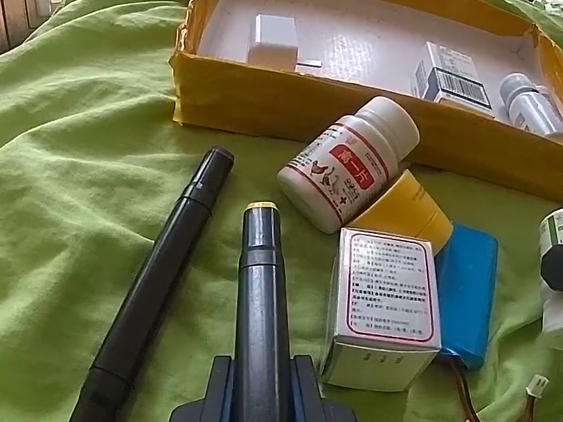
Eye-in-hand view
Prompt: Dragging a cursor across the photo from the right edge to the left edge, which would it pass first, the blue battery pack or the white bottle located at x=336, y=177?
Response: the blue battery pack

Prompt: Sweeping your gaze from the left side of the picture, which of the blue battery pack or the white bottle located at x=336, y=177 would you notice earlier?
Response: the white bottle

